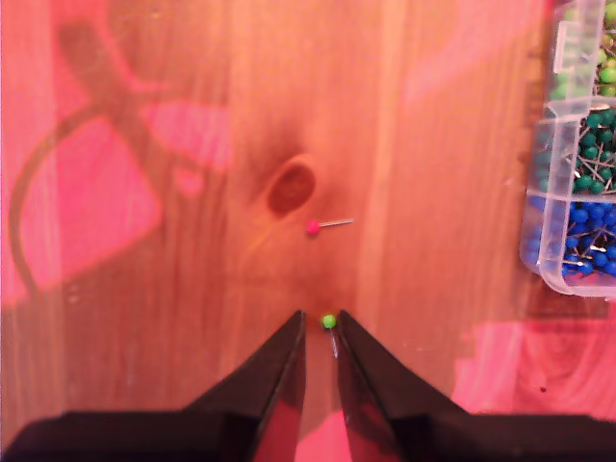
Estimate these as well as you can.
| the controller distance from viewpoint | not in the image |
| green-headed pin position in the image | (329, 322) |
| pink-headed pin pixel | (315, 228) |
